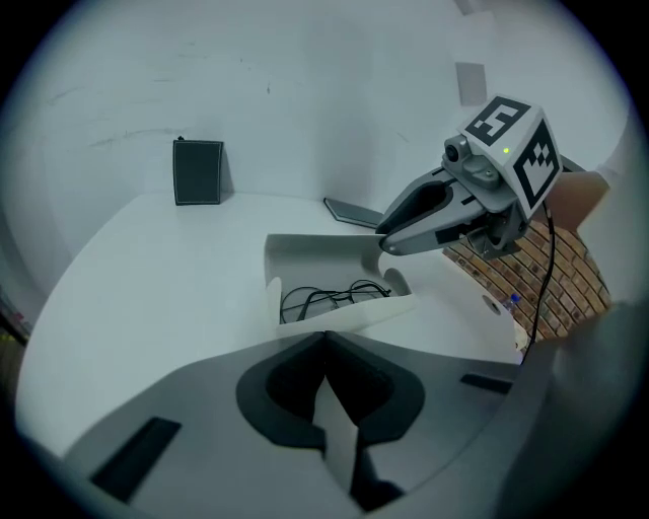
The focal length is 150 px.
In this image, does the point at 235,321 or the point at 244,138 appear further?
the point at 244,138

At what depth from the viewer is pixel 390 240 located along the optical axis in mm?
155

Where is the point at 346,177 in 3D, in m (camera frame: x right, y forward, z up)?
(0.071, 0.481, 0.270)

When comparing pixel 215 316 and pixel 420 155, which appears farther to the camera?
pixel 420 155

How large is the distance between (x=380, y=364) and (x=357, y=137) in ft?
1.83

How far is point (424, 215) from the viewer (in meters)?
0.14

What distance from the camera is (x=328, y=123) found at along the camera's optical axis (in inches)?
13.56

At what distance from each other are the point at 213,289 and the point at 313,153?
421mm

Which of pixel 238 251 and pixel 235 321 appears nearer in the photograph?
pixel 235 321

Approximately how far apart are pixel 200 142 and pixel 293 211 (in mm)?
235

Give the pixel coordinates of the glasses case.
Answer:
(341,316)

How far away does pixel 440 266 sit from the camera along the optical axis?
0.35 metres

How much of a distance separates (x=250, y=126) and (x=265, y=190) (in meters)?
0.17

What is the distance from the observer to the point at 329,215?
395 mm

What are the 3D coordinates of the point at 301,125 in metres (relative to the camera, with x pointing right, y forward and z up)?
(-0.061, 0.321, 0.343)

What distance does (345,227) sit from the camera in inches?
14.04

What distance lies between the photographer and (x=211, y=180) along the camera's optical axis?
233 millimetres

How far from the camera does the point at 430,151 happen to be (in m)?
0.58
